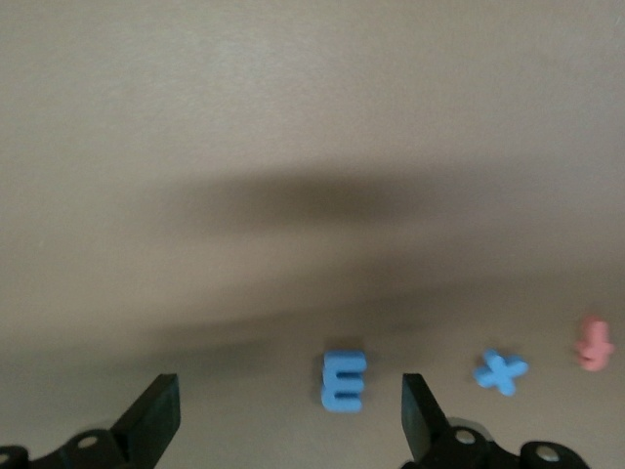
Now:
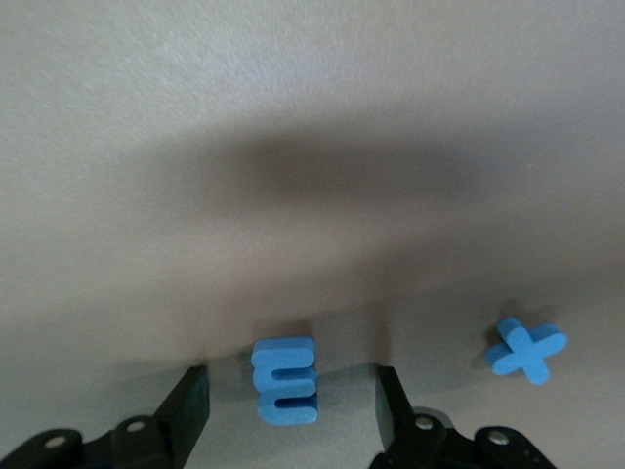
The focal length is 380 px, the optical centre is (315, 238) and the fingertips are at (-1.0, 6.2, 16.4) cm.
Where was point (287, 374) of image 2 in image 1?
[346, 376]
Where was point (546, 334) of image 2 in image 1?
[515, 362]
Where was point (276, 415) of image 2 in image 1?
[333, 404]
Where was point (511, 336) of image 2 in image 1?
[492, 362]
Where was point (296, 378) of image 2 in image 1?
[351, 379]
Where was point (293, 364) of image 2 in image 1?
[352, 370]
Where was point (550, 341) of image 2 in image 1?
[517, 367]
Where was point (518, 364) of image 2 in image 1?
[495, 381]
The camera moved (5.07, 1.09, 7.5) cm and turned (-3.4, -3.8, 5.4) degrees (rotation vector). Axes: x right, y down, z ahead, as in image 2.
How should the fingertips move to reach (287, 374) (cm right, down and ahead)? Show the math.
Match in image 1: (346, 376)
Lens distortion: small
With the camera's turn undone = (346, 376) rotated by (3.4, 3.8, -5.4) degrees = (382, 347)
Disparity in x = 382 − 287 = 95 px
Pixels from centre = 382 − 315 = 67 px
Depth = (focal length × move right − pixels from centre × move ahead) ÷ disparity = (380 × 5.07 − 67 × 7.5) ÷ 95 = (1926.6 − 502.5) ÷ 95 = 1424.1 ÷ 95 = 15.0 cm
Right of the camera = (x − centre x) × depth ÷ focal length = (287 − 315) × 15.0 ÷ 380 = -1.1 cm
Down from the camera = (y − centre y) × depth ÷ focal length = (374 − 238) × 15.0 ÷ 380 = 5.4 cm
From the fingertips = (right, down, depth) − fingertips = (-1.1, 5.4, 15.0) − (-1.0, 6.2, 16.4) = (-0.1, -0.8, -1.4) cm
Is that point where the fingertips would close? yes
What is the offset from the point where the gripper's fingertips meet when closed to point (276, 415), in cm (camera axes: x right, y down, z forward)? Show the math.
Match in image 1: (333, 404)
Lens distortion: small
With the camera's turn undone = (333, 404) rotated by (3.4, 3.8, -5.4) degrees = (372, 375)
Disparity in x = 372 − 276 = 96 px
Pixels from centre = 372 − 315 = 57 px
Depth = (focal length × move right − pixels from centre × move ahead) ÷ disparity = (380 × 5.07 − 57 × 7.5) ÷ 96 = (1926.6 − 427.5) ÷ 96 = 1499.1 ÷ 96 = 15.6 cm
Right of the camera = (x − centre x) × depth ÷ focal length = (276 − 315) × 15.6 ÷ 380 = -1.6 cm
Down from the camera = (y − centre y) × depth ÷ focal length = (415 − 238) × 15.6 ÷ 380 = 7.3 cm
From the fingertips = (right, down, depth) − fingertips = (-1.6, 7.3, 15.6) − (-1.0, 6.2, 16.4) = (-0.6, 1.1, -0.8) cm
Is that point where the fingertips would close? maybe
